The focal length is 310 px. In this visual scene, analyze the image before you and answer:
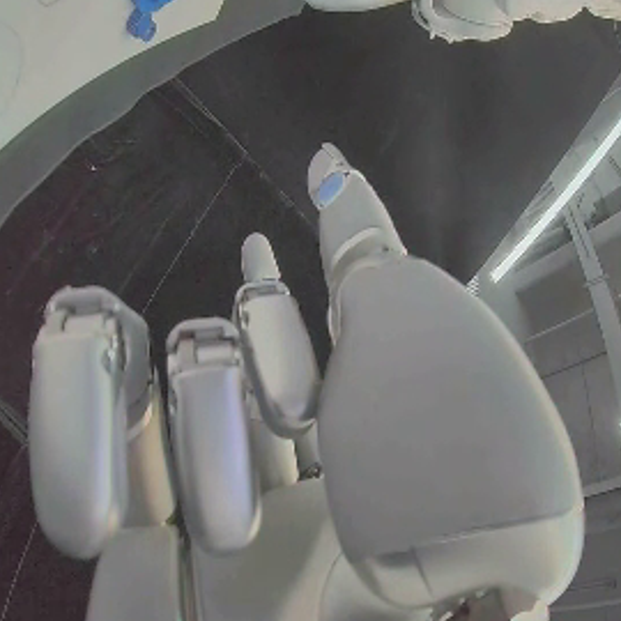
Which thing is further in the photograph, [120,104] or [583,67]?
[583,67]

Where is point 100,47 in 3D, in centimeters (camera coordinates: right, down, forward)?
(-17.7, -16.5, 18.6)

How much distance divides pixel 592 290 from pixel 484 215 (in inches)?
61.16

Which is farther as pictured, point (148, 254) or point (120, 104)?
point (148, 254)

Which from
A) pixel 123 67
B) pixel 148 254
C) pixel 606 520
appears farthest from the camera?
pixel 606 520

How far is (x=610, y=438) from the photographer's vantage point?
167.2 centimetres

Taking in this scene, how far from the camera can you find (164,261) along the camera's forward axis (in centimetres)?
79.6

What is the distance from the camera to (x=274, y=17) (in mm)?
528

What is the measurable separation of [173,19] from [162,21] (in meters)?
0.02

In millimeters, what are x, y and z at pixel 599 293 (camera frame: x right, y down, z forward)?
(2206, -80, 1722)

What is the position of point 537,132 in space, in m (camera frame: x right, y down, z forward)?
(0.928, -0.594, 0.976)

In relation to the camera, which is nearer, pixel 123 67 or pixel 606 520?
pixel 123 67

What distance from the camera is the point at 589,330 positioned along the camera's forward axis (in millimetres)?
1975

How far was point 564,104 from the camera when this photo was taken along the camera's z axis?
35.49 inches

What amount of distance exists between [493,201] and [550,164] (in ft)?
1.05

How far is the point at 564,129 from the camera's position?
3.146 ft

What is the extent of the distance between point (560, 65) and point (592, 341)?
2100 millimetres

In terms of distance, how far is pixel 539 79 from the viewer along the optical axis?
855 millimetres

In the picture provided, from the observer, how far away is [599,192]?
204.1 centimetres

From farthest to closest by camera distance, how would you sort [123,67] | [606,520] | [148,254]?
[606,520] → [148,254] → [123,67]

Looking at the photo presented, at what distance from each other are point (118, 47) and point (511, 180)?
138.9cm

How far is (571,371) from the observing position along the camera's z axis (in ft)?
6.77

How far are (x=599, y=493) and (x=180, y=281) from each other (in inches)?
79.11
